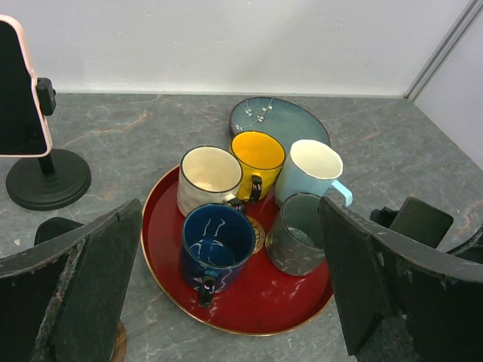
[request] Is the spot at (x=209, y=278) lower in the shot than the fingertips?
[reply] yes
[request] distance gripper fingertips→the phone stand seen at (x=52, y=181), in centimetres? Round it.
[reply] roughly 41cm
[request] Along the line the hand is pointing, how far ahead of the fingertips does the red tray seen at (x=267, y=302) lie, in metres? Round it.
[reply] roughly 0.05m
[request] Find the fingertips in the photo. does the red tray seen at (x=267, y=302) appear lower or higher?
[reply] lower
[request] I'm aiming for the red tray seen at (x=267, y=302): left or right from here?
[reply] right
